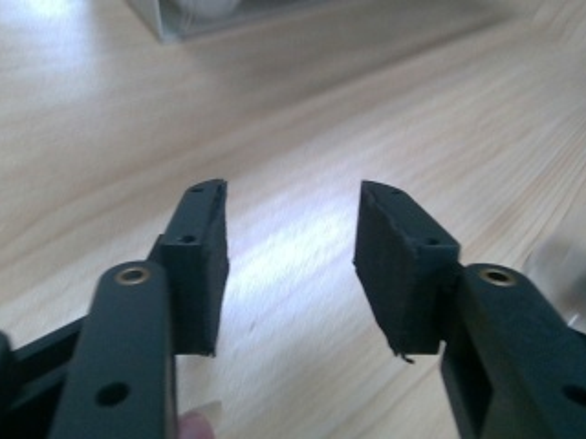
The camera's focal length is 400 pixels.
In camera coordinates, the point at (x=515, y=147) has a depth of 21.4 centimeters.
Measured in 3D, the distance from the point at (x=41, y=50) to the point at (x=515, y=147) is 24.1 centimeters.
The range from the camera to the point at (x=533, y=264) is 17.3 centimeters.
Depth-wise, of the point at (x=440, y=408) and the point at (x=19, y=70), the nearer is the point at (x=440, y=408).
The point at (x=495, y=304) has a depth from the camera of 6.8 centimeters.
